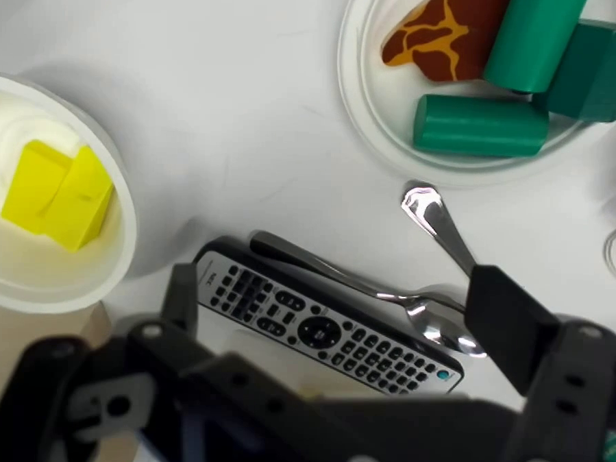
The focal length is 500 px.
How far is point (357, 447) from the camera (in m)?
0.07
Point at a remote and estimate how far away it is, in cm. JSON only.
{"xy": [321, 333], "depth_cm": 33.7}
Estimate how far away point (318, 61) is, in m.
0.28
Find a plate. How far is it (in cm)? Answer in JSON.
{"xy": [383, 107], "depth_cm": 27.7}
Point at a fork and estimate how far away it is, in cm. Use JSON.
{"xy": [441, 227], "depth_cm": 31.3}
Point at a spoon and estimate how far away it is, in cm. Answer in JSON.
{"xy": [423, 313], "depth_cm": 34.1}
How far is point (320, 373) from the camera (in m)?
0.37
